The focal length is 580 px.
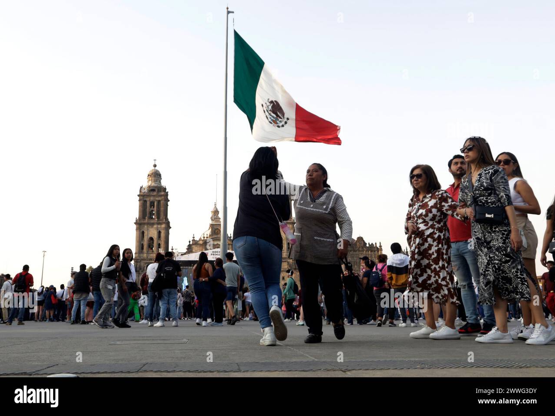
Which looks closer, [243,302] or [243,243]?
[243,243]

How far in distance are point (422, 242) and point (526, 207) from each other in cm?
118

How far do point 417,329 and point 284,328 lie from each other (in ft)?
20.4

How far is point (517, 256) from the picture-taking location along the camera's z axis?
5676mm

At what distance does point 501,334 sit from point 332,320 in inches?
67.5

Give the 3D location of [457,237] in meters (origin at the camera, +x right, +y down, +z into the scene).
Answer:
(2.21, 0.37, 7.16)

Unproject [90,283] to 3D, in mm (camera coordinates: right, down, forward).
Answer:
(-5148, 2077, 16030)

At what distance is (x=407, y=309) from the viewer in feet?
50.3

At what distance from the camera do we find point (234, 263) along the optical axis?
49.3 feet

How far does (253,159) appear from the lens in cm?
585

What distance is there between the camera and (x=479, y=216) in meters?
5.73

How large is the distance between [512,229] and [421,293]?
62.6 inches

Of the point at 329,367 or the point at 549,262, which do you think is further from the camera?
the point at 549,262

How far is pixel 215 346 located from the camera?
217 inches

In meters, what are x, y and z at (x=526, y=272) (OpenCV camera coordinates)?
(2.44, 0.63, 5.75)

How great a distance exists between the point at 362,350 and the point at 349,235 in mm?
1488

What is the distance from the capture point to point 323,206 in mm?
6166

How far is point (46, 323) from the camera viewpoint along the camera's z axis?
736 inches

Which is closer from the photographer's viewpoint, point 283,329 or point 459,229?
point 283,329

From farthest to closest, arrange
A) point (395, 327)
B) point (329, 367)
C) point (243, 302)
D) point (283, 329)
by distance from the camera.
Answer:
point (243, 302) → point (395, 327) → point (283, 329) → point (329, 367)

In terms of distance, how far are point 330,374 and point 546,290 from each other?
1257cm

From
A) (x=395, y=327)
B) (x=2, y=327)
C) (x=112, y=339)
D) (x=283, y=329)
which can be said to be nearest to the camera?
(x=283, y=329)
